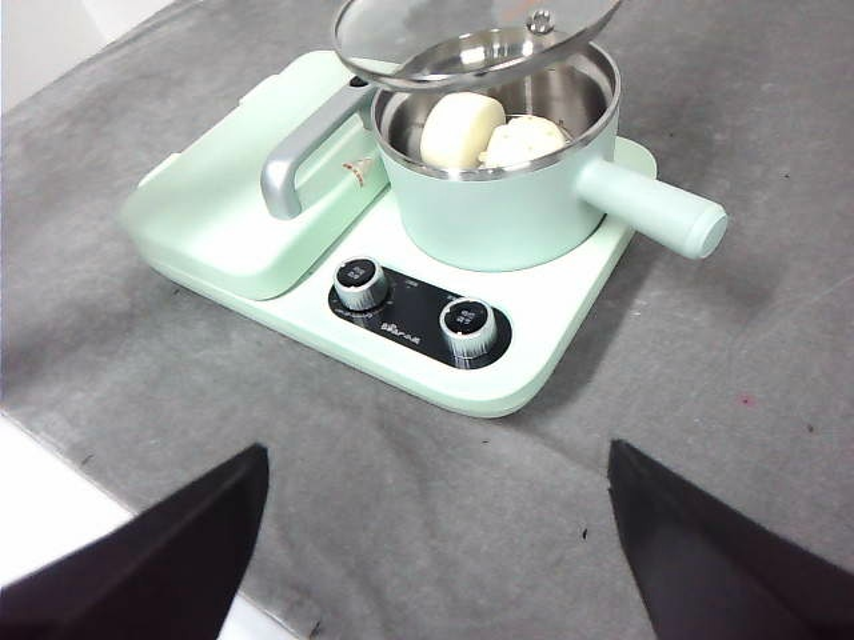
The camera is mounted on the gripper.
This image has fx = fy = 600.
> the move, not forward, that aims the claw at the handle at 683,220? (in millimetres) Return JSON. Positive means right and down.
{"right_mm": 127, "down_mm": -6}
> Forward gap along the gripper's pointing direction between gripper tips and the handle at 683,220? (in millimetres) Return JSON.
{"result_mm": 205}
